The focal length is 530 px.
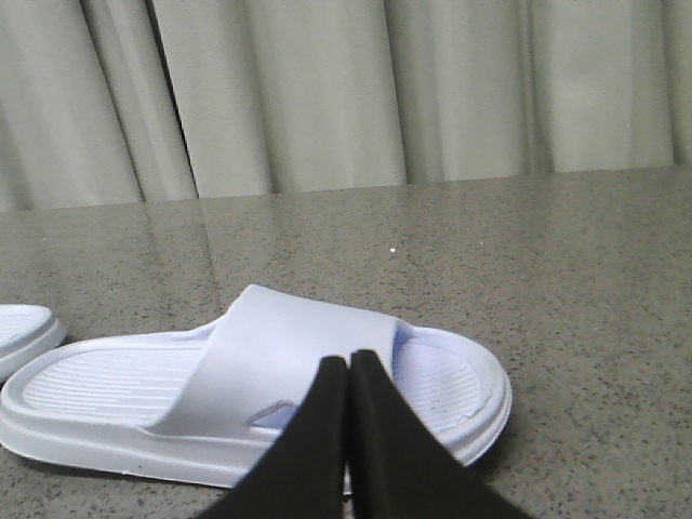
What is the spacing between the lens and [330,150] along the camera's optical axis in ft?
2.112

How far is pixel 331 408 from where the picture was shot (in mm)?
89

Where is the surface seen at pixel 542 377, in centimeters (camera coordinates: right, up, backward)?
(9.6, -6.5, -26.6)

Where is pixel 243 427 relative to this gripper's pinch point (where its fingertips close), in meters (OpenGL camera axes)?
(-0.043, -0.039, -0.093)

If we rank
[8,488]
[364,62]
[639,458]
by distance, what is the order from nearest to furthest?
[639,458] → [8,488] → [364,62]

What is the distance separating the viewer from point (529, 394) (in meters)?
0.256

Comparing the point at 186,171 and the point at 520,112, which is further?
the point at 186,171

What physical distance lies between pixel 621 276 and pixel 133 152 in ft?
1.888

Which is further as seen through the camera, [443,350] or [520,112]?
[520,112]

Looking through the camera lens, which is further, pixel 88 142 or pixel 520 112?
pixel 88 142

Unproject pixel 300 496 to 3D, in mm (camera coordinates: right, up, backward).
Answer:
(-6, -30, -65)

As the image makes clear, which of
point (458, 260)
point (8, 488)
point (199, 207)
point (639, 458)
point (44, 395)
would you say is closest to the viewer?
point (639, 458)

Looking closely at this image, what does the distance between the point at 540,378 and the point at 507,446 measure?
52 mm

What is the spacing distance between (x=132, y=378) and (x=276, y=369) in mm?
104

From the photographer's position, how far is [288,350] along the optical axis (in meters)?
0.219

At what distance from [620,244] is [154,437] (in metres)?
0.350

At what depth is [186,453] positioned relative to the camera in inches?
8.68

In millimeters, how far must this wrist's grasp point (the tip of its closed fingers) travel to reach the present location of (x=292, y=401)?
96

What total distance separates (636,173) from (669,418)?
1.338 feet

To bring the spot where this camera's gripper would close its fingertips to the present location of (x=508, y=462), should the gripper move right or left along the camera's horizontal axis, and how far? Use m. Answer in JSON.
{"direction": "right", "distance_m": 0.064}

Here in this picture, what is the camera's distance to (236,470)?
8.45 inches

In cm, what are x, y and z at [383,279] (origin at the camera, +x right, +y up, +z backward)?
(2.5, -2.3, -39.4)

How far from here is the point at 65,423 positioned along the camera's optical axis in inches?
9.14

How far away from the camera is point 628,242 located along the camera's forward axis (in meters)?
0.407

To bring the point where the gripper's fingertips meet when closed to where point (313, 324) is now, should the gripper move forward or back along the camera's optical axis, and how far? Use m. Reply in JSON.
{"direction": "forward", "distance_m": 0.120}

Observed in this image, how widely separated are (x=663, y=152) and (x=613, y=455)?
480 mm

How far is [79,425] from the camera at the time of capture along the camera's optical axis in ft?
0.757
